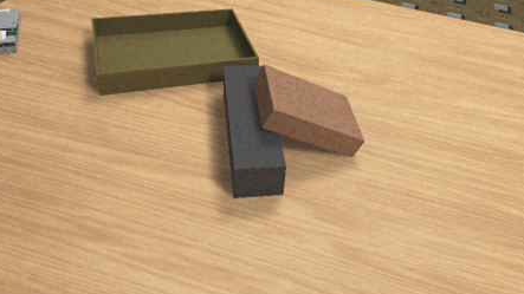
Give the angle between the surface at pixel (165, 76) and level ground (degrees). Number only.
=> 90
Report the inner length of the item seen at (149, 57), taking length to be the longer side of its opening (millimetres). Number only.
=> 128
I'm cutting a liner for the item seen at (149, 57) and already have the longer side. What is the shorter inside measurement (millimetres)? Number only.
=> 92
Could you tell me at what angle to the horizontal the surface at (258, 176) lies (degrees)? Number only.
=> 90
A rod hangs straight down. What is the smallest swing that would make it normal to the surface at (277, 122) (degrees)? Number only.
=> 90
